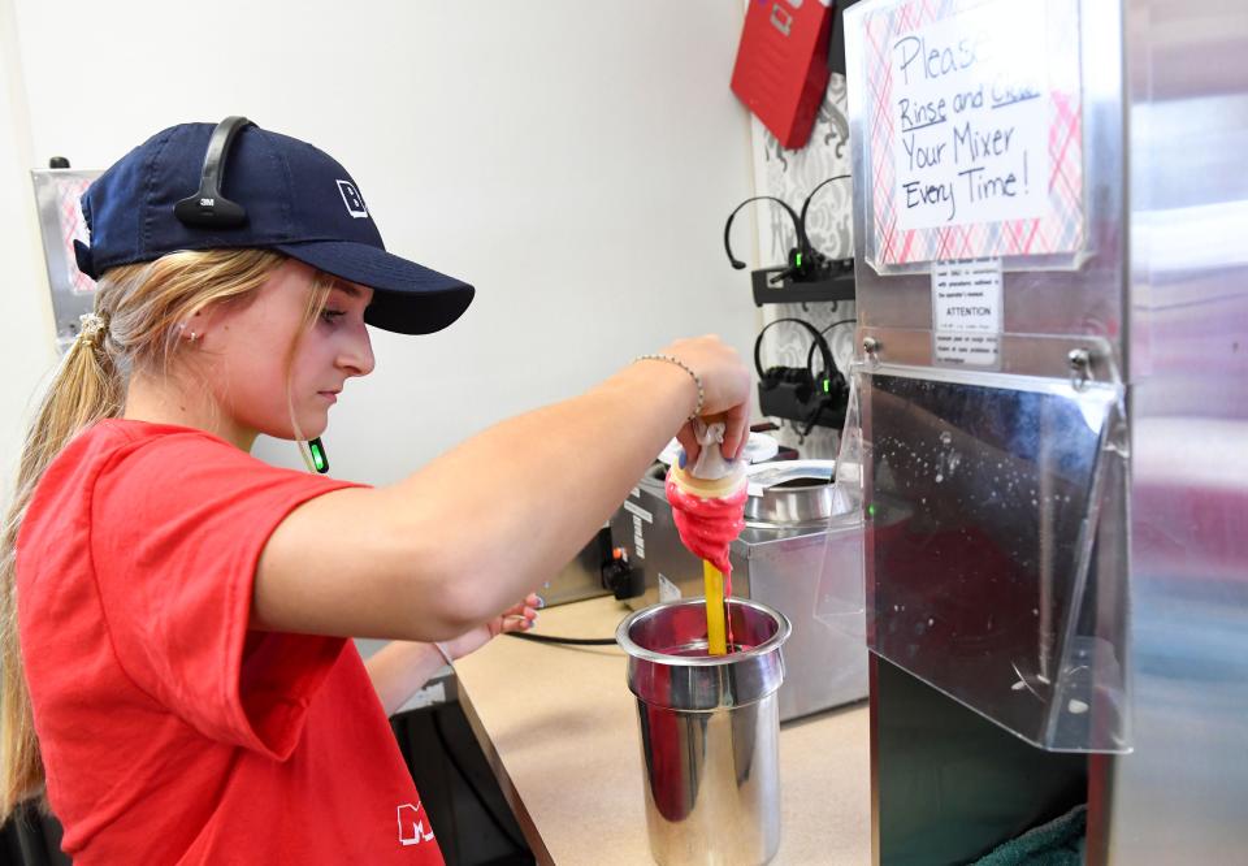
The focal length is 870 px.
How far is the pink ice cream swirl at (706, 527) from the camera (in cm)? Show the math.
Endpoints: (722, 480), (723, 574)
Actual size ≈ 8.7 cm
Apparent size = √((723 − 722)² + (574 − 480)²) = 94 px
Distance = focal length × actual size ÷ apparent size = 870 × 8.7 ÷ 94 = 80.5 cm
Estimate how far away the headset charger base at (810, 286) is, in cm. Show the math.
Endpoints: (751, 285), (855, 279)
Actual size ≈ 19.0 cm
Apparent size = √((855 − 751)² + (285 − 279)²) = 104 px
Distance = focal length × actual size ÷ apparent size = 870 × 19.0 ÷ 104 = 158.9 cm
